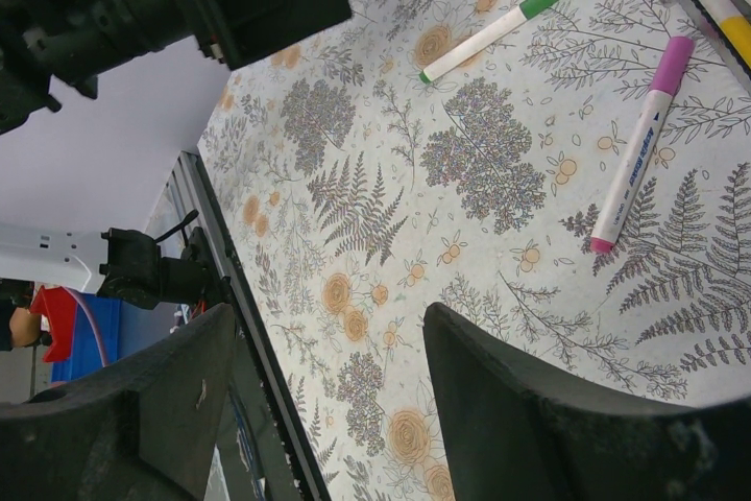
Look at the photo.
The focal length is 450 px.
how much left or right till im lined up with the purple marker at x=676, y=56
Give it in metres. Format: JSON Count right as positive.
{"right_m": 0.188}
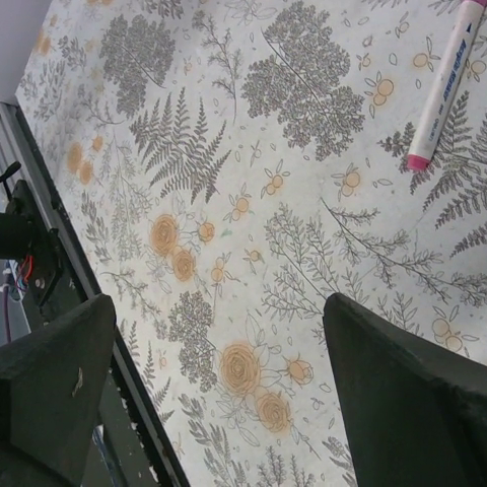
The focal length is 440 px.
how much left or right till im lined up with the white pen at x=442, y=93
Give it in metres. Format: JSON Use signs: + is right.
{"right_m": 0.124}
